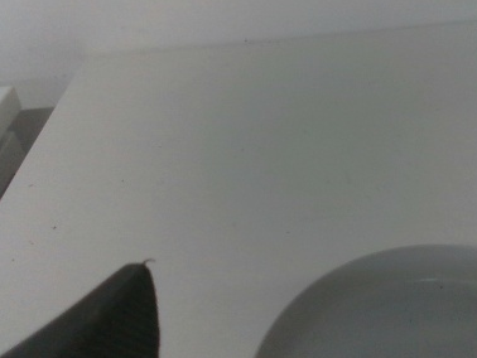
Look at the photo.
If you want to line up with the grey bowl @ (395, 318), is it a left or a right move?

right

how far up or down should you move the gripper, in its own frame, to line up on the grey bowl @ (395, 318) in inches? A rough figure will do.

down by 5

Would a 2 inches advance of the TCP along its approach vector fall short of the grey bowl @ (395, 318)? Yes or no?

Yes

